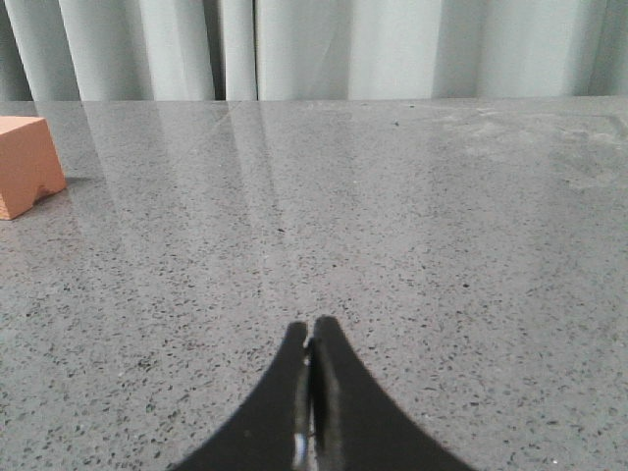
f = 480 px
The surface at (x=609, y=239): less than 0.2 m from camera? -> no
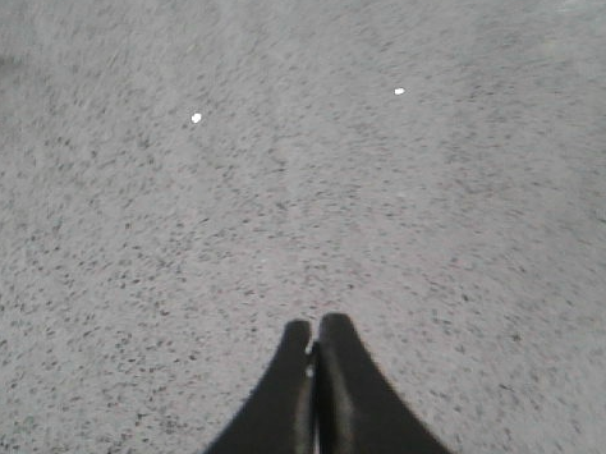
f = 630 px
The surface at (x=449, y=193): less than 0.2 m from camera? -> no
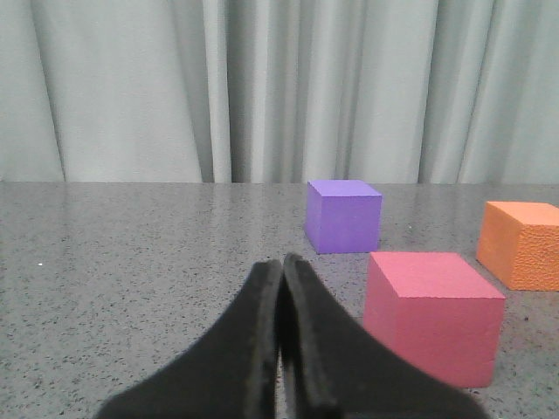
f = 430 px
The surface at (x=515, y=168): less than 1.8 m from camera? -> yes
